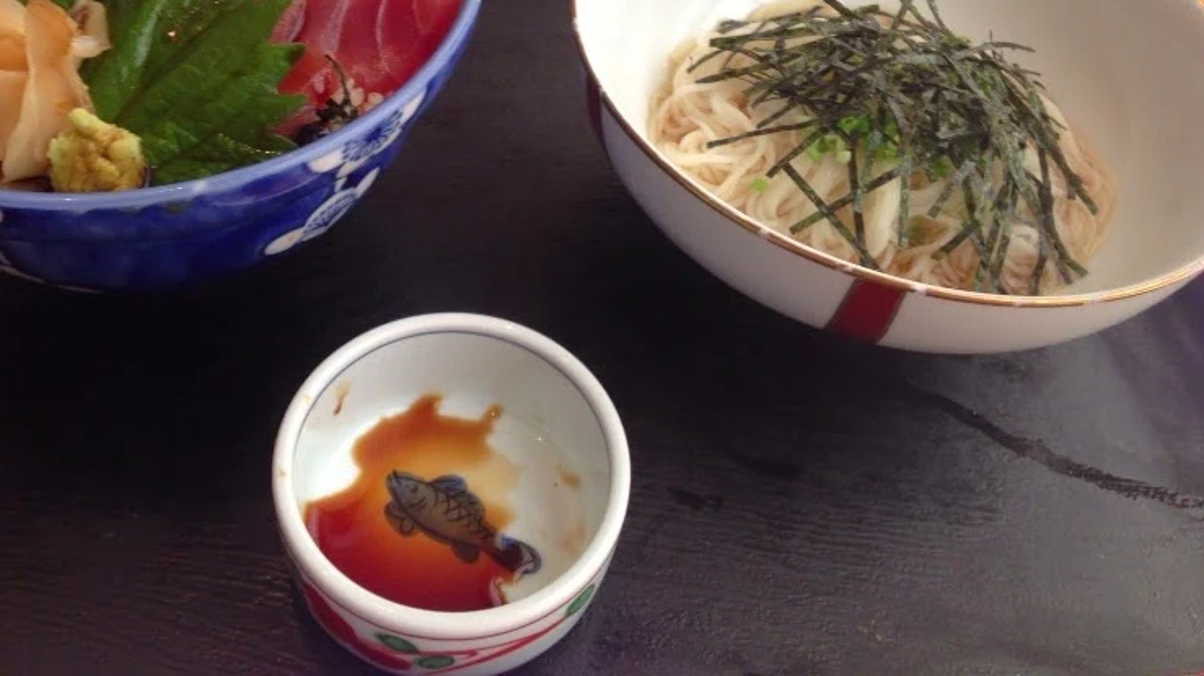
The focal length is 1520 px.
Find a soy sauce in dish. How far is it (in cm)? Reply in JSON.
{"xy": [426, 513], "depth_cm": 33.7}
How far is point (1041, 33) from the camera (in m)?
0.444
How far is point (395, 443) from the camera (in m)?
0.350
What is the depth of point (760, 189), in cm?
40.1
